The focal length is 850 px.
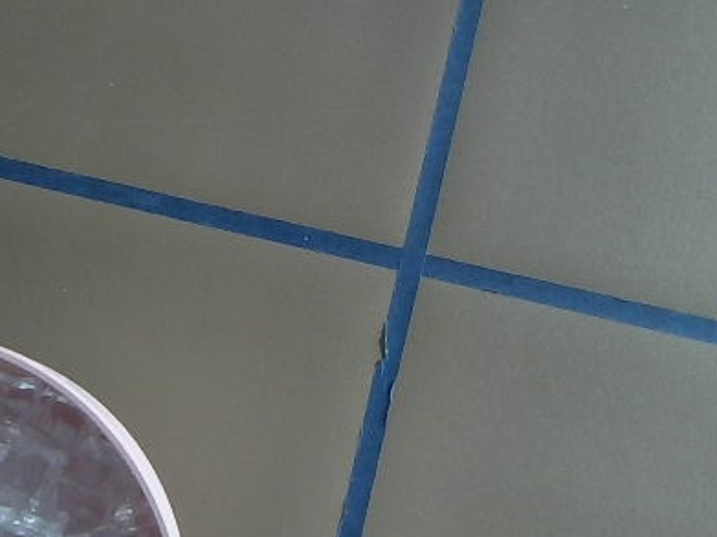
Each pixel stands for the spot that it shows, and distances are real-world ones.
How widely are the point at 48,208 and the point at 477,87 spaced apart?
0.666 feet

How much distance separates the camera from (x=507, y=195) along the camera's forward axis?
0.38 m

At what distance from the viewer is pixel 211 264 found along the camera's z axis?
37.8 centimetres

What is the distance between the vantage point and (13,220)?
0.38 meters

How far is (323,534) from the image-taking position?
0.37 meters

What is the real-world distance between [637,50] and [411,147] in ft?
0.35

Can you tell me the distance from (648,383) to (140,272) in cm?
22.5

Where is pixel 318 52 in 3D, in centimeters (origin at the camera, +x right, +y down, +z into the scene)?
(-1.8, -9.9, 38.2)

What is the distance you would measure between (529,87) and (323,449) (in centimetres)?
18.4

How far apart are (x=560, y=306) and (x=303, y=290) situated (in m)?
0.11

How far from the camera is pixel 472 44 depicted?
38.2 centimetres

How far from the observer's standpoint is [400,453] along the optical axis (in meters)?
0.38

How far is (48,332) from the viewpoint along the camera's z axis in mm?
376

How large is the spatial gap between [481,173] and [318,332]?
0.10 meters

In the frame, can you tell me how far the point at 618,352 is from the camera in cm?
37.9

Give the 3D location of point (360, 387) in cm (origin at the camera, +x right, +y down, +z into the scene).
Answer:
(0.0, 5.2, 37.7)

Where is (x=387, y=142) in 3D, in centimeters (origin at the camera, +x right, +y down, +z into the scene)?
(1.3, -5.7, 38.0)

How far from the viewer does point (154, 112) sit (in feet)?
1.25
